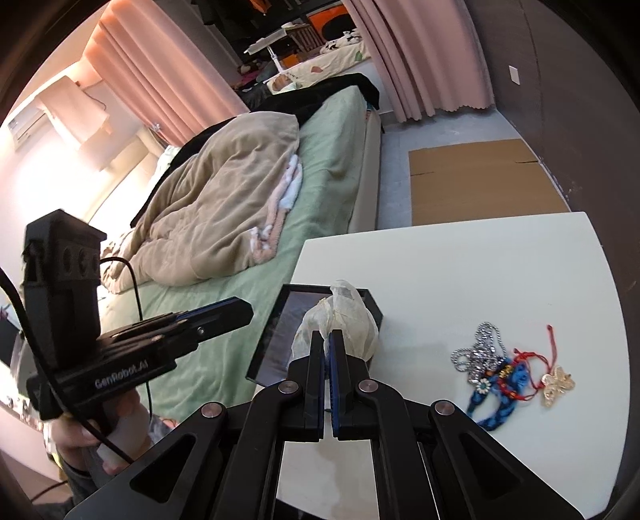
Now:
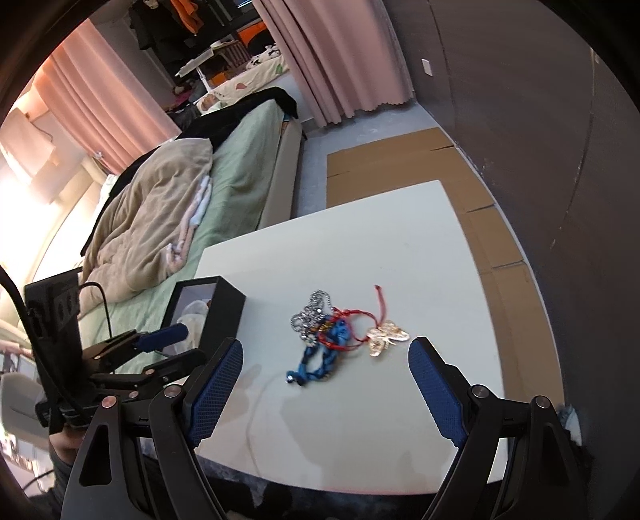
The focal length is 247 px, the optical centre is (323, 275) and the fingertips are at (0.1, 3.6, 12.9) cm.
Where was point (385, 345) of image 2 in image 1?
[556, 394]
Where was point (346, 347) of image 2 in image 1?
[525, 397]
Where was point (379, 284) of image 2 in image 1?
[550, 324]
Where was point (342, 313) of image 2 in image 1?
[521, 356]
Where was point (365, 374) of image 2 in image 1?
[537, 424]
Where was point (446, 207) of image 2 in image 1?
[595, 243]
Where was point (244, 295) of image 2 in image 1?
[381, 314]
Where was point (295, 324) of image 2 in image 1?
[458, 361]
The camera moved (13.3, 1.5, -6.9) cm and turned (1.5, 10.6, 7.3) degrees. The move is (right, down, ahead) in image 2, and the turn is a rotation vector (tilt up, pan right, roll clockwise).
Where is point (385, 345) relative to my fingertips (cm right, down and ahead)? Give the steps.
In image 1: (556, 394)
Lens distortion: too large to triangulate
Depth ≈ 22.7 cm
Right of the camera ≈ 6.0 cm
Down from the camera ≈ 6.9 cm
From the fingertips = (right, down, depth) − fingertips = (6.0, 6.9, 22.7) − (0.1, 3.6, 12.9) = (5.9, 3.3, 9.8) cm
Between the fingers? no
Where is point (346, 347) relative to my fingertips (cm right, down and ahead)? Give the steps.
In image 1: (525, 397)
Lens distortion: too large to triangulate
Depth ≈ 23.1 cm
Right of the camera ≈ 2.2 cm
Down from the camera ≈ 7.0 cm
From the fingertips = (right, down, depth) − fingertips = (2.2, 7.0, 23.1) − (0.1, 3.6, 12.9) = (2.1, 3.4, 10.2) cm
Between the fingers? no
